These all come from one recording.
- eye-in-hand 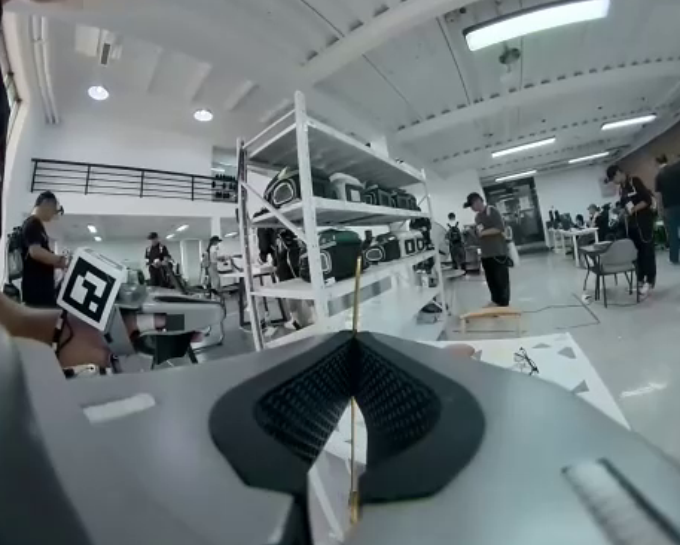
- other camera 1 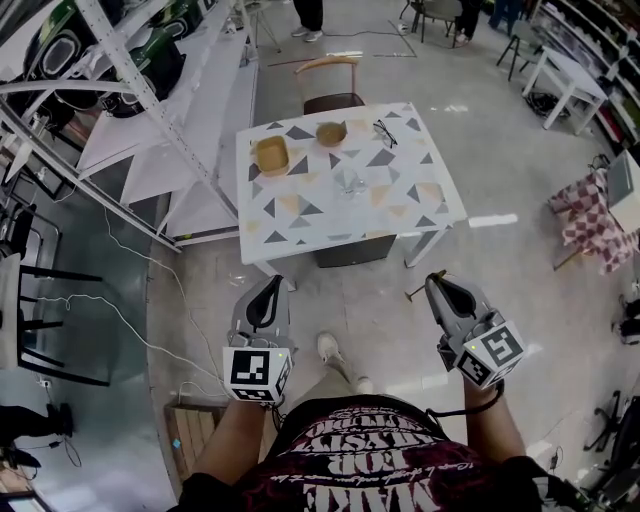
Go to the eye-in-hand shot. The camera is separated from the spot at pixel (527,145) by 2.62 m.
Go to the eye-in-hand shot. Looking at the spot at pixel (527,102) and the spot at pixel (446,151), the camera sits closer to the spot at pixel (527,102).
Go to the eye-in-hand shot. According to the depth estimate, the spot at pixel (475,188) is 4.19 m from the camera.
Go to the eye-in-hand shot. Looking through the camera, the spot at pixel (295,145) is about 1.16 m away.
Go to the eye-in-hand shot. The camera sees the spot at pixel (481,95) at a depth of 1.93 m.
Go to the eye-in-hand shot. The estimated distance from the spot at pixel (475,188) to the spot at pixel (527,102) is 2.52 m.
